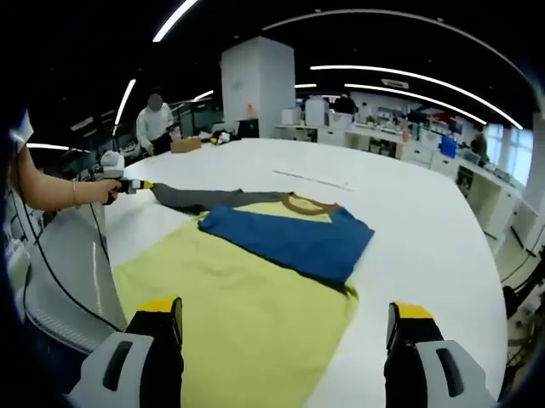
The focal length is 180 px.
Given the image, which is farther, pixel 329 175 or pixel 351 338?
pixel 329 175

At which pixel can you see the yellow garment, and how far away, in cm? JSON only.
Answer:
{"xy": [247, 306], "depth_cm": 19.9}

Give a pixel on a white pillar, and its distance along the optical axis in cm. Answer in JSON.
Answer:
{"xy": [258, 85], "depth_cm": 234.3}

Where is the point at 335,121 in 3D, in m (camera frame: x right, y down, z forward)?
(0.733, -1.303, 2.136)

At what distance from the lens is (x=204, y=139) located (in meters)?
1.386

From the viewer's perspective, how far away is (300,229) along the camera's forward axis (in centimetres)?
32.5

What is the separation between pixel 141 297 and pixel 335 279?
0.290 meters

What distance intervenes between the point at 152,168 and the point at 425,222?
4.297 feet

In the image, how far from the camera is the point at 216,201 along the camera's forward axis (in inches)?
17.35

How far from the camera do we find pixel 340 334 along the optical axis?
15.8 centimetres

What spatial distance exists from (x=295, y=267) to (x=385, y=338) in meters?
0.158

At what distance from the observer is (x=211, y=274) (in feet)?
0.798

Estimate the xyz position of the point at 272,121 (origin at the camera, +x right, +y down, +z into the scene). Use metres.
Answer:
(-0.142, -1.665, 2.829)

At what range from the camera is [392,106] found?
12.376 feet

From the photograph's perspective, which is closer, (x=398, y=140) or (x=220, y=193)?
(x=220, y=193)

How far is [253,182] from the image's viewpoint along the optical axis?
544 mm

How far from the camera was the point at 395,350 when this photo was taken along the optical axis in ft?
0.181

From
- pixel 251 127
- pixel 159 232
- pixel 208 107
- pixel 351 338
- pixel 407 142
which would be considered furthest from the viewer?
pixel 208 107

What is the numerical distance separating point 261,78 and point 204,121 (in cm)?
242.1
